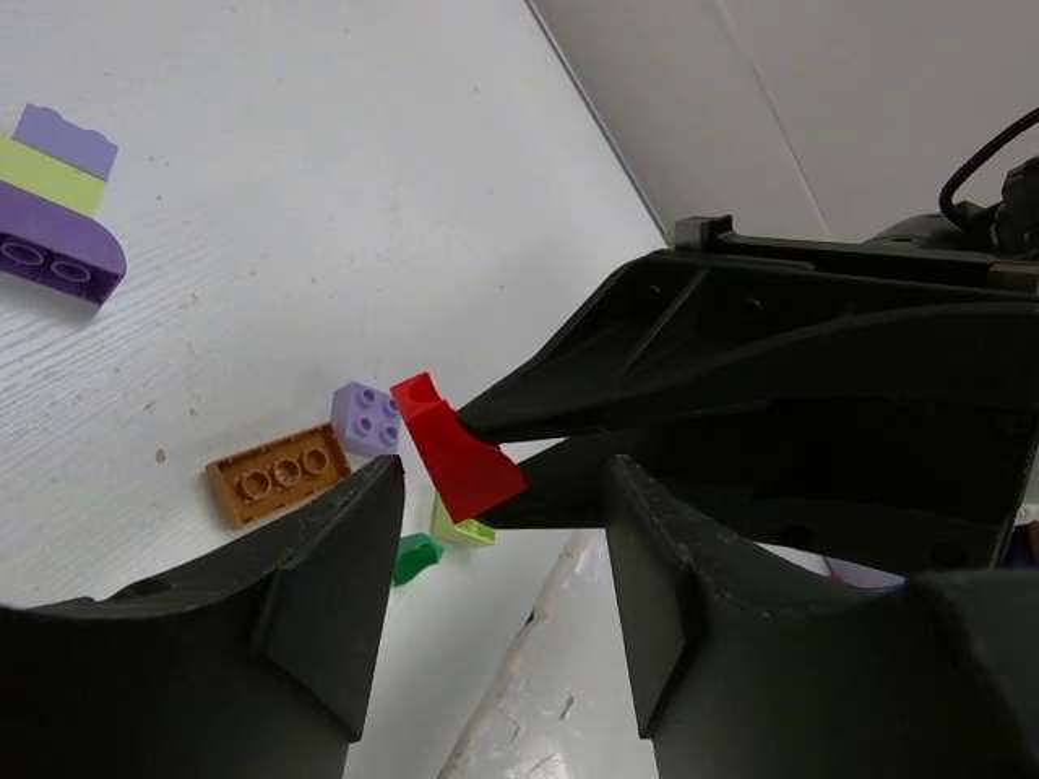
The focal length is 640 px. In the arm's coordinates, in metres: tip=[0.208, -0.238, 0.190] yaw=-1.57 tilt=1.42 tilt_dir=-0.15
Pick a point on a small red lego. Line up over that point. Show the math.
Small red lego: pixel (474, 477)
Going straight down, the gripper lands at: (499, 467)
Error right in the image ≈ -0.005 m
Error up in the image ≈ -0.004 m
Image right, in the arm's axes = (cos(yaw), sin(yaw)) = (cos(-1.57), sin(-1.57)) = (0.001, -1.000)
Image up, in the arm's axes = (-sin(yaw), cos(yaw)) = (1.000, 0.001)
Move = error right * image right + error up * image up = -0.005 * (0.001, -1.000) + (-0.004) * (1.000, 0.001) = (-0.004, 0.005) m
Target = tip + move = (0.208, -0.238) + (-0.004, 0.005) = (0.204, -0.233) m
Distance to move = sqrt((-0.004)^2 + 0.005^2) = 0.006 m
Lined up to begin with (within 0.02 m)? 0.006 < 0.02, so yes
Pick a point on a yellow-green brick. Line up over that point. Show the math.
Yellow-green brick: pixel (26, 169)
Going straight down, the gripper lands at: (499, 467)
Error right in the image ≈ -0.108 m
Error up in the image ≈ 0.130 m
Image right, in the arm's axes = (cos(yaw), sin(yaw)) = (cos(-1.57), sin(-1.57)) = (0.001, -1.000)
Image up, in the arm's axes = (-sin(yaw), cos(yaw)) = (1.000, 0.001)
Move = error right * image right + error up * image up = -0.108 * (0.001, -1.000) + 0.130 * (1.000, 0.001) = (0.130, 0.108) m
Target = tip + move = (0.208, -0.238) + (0.130, 0.108) = (0.338, -0.130) m
Distance to move = sqrt(0.130^2 + 0.108^2) = 0.169 m
Lined up to begin with (within 0.02 m)? 0.169 >= 0.02, so no
